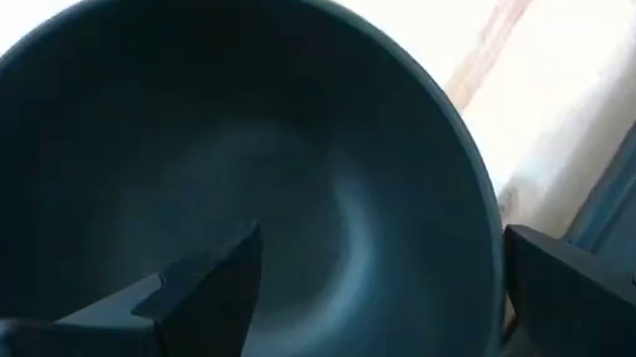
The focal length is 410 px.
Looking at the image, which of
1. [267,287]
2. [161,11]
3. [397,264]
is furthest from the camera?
[267,287]

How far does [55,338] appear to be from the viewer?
1.67 inches

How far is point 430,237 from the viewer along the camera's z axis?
0.444 ft

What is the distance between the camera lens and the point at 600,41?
188 millimetres

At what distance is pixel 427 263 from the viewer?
13.7 centimetres

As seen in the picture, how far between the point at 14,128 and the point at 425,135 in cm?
12.6

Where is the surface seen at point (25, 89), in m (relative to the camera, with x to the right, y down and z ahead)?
(-0.086, -0.026, 0.123)

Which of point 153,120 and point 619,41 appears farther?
point 619,41

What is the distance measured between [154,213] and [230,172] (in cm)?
3.4

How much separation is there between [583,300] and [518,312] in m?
0.024

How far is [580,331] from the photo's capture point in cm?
7.2

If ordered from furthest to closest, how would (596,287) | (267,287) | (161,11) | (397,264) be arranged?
(267,287) > (397,264) > (161,11) > (596,287)

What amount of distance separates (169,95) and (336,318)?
0.106m

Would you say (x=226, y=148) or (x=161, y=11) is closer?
(x=161, y=11)

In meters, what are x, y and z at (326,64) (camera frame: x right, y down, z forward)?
(0.003, -0.037, 0.132)

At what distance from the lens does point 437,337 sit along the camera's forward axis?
0.128 metres

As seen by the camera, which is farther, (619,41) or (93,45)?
(619,41)

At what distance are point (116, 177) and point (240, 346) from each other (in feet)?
0.315

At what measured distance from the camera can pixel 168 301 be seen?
2.58 inches

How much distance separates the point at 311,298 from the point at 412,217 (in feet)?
0.186

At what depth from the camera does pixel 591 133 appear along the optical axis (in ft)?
0.606

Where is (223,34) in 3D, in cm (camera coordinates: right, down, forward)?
(-3.0, -4.6, 13.1)

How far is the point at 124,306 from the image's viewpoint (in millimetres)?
65
